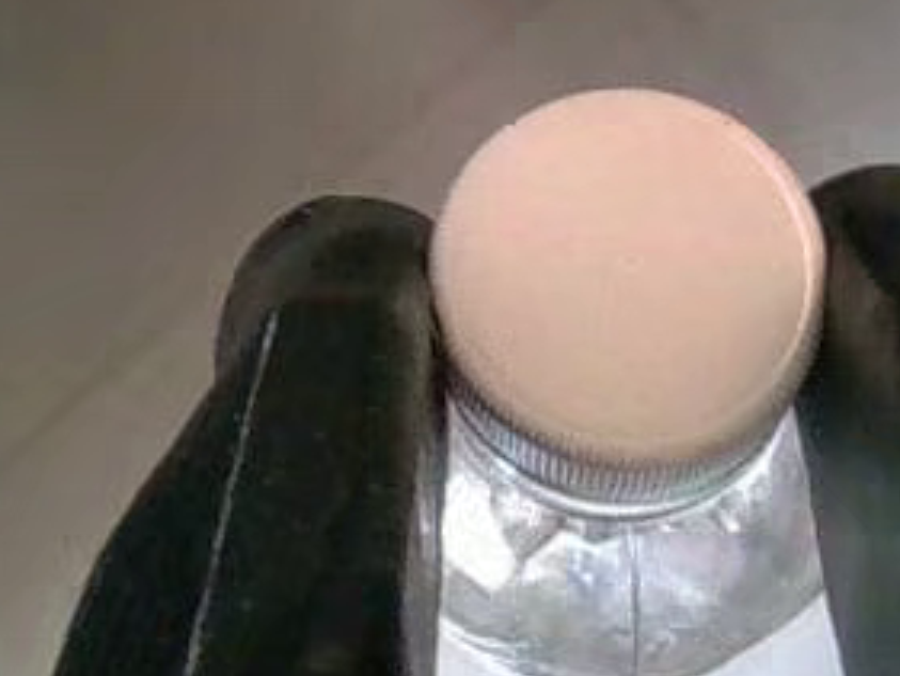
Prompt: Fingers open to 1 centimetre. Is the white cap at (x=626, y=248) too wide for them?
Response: Yes.

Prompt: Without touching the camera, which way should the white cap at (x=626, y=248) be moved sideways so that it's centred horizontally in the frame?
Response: Left.

